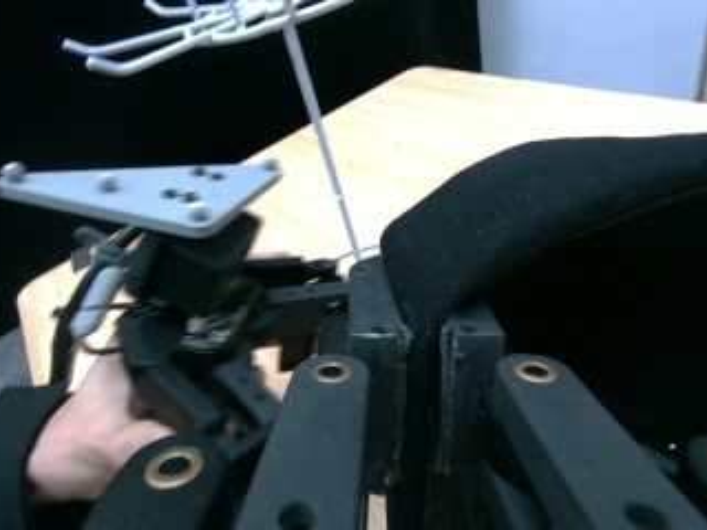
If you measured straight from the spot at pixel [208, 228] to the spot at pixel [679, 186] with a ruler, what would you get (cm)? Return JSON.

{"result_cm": 13.7}

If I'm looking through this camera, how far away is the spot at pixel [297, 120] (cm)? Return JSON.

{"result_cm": 129.3}

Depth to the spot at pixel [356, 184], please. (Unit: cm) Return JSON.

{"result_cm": 49.0}

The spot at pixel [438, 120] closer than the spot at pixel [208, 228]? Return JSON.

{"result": false}

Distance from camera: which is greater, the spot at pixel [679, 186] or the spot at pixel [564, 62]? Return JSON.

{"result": "spot at pixel [564, 62]"}

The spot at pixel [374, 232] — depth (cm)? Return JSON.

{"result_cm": 41.7}

